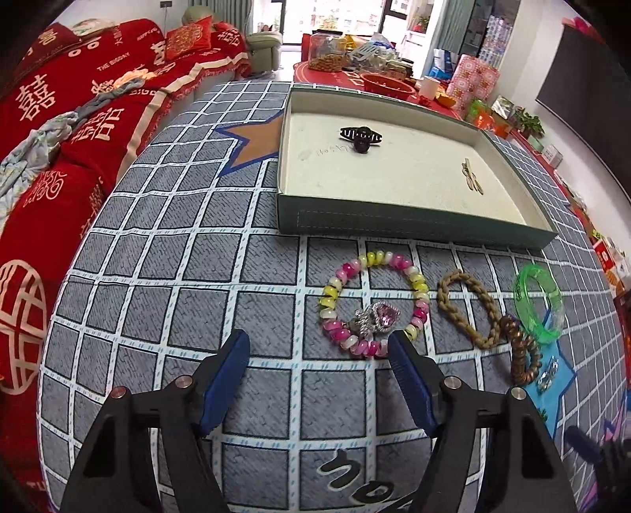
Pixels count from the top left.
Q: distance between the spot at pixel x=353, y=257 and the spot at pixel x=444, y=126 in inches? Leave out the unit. 11.0
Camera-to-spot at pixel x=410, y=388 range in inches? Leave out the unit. 3.3
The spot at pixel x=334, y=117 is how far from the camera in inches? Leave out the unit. 10.3
